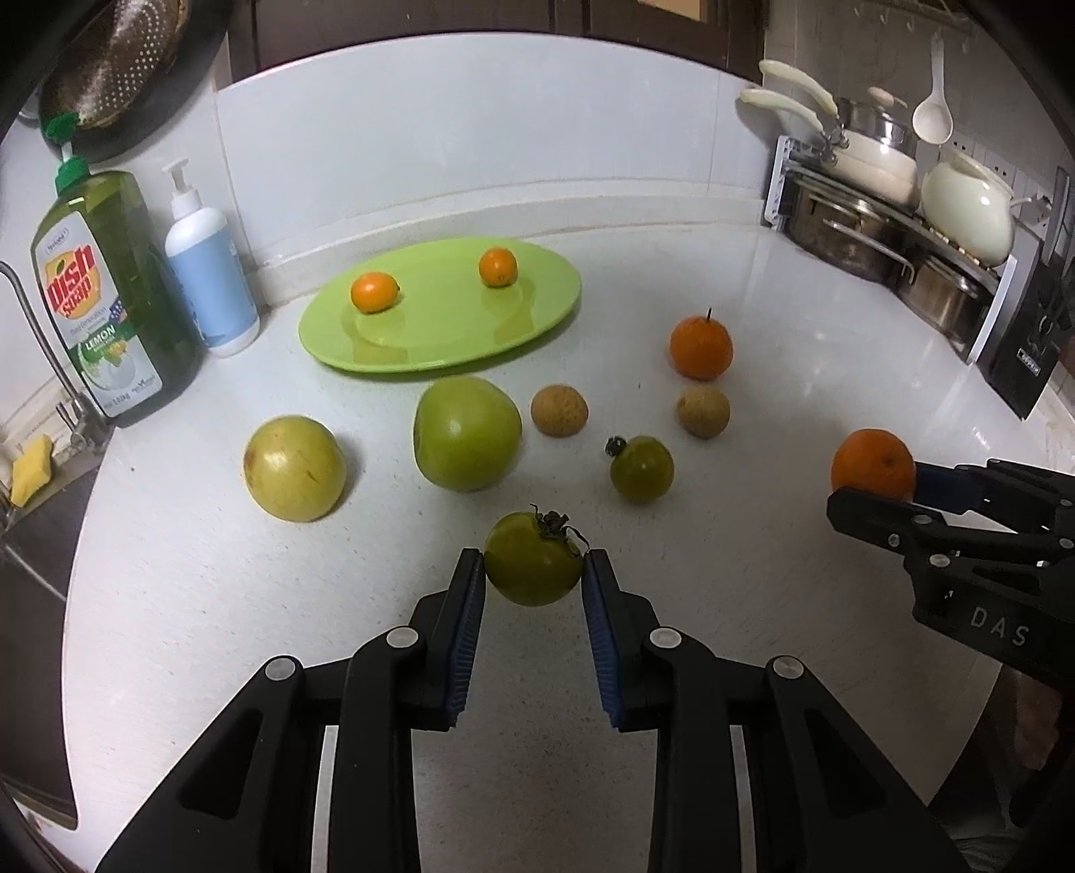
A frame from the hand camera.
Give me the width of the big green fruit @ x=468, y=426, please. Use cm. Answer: About 4.5cm
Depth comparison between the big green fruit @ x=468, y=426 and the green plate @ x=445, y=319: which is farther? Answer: The green plate
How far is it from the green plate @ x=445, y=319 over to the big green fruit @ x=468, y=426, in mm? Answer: About 161mm
